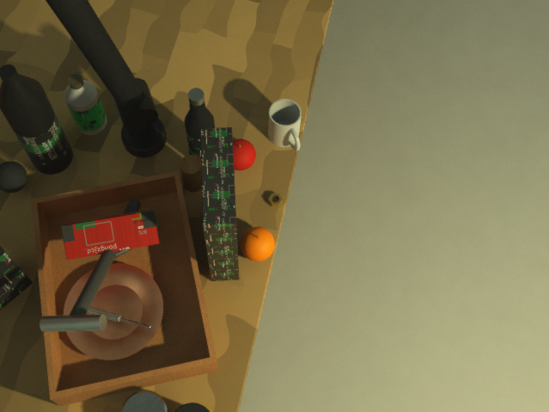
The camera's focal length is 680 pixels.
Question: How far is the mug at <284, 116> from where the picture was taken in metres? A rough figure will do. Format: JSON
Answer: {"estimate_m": 1.5}

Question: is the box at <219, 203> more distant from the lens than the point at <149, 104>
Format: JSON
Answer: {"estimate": false}

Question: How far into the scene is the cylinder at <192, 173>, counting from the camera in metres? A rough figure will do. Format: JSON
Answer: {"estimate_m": 1.4}

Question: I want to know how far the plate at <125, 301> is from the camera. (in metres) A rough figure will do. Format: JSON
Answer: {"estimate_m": 1.3}

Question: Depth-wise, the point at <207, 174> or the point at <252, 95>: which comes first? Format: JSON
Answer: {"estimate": "point at <207, 174>"}

